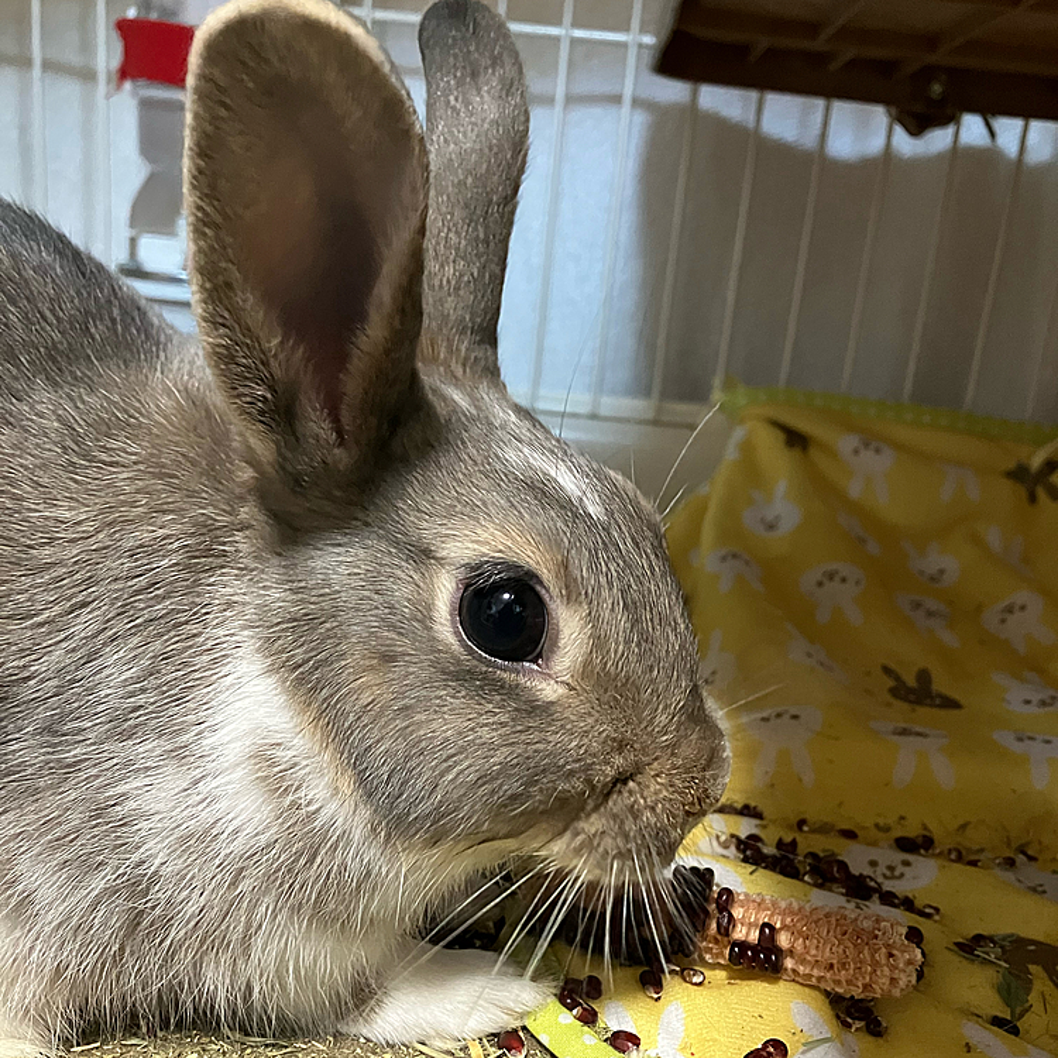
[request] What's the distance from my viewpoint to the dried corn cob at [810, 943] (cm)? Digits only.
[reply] 38.2
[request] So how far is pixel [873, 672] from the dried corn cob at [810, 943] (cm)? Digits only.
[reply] 15.4
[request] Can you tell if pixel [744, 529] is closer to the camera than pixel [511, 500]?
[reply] No
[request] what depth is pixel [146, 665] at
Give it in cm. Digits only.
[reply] 34.6
